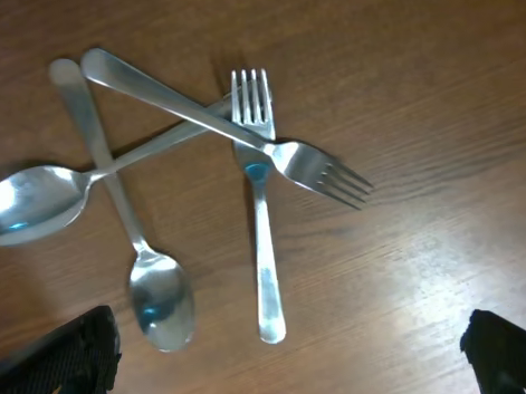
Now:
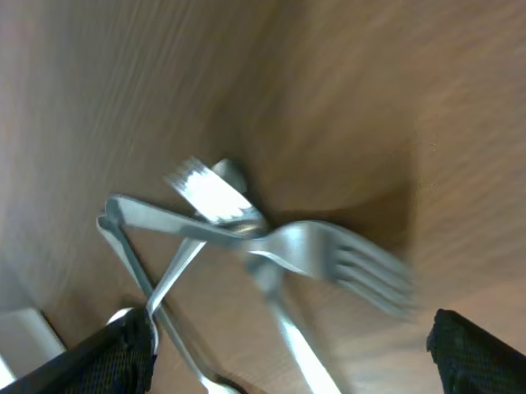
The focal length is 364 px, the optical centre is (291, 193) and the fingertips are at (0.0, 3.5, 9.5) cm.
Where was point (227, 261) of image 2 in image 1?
[220, 152]
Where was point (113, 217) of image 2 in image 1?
[88, 71]
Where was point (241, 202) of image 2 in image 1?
[268, 112]
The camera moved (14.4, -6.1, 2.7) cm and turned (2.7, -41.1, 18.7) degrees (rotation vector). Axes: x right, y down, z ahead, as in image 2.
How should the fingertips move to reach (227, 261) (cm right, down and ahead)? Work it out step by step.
In image 1: (220, 152)
Lens distortion: small
Without the rotation = (220, 152) rotated by (-2.7, 41.1, -18.7) degrees = (487, 146)
Disparity in x = 487 − 227 = 260 px
Pixels from centre = 487 − 291 = 196 px
Depth = (focal length × move right − pixels from centre × move ahead) ÷ disparity = (364 × 14.4 − 196 × 2.7) ÷ 260 = (5241.6 − 529.2) ÷ 260 = 4712.4 ÷ 260 = 18.1 cm
Right of the camera = (x − centre x) × depth ÷ focal length = (227 − 291) × 18.1 ÷ 364 = -3.2 cm
Down from the camera = (y − centre y) × depth ÷ focal length = (261 − 193) × 18.1 ÷ 364 = 3.4 cm
Offset = (right, down, depth) − fingertips = (-3.2, 3.4, 18.1) − (0.0, 3.5, 9.5) = (-3.2, -0.1, 8.6) cm
Between the fingers? no
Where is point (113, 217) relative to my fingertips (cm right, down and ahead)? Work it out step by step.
In image 1: (88, 71)
Lens distortion: small
Without the rotation = (88, 71) rotated by (-2.7, 41.1, -18.7) degrees = (343, 126)
Disparity in x = 343 − 113 = 230 px
Pixels from centre = 343 − 291 = 52 px
Depth = (focal length × move right − pixels from centre × move ahead) ÷ disparity = (364 × 14.4 − 52 × 2.7) ÷ 230 = (5241.6 − 140.4) ÷ 230 = 5101.2 ÷ 230 = 22.2 cm
Right of the camera ≈ -11.0 cm
Down from the camera ≈ 1.4 cm
Offset = (right, down, depth) − fingertips = (-11.0, 1.4, 22.2) − (0.0, 3.5, 9.5) = (-11.0, -2.1, 12.7) cm
Between the fingers? no
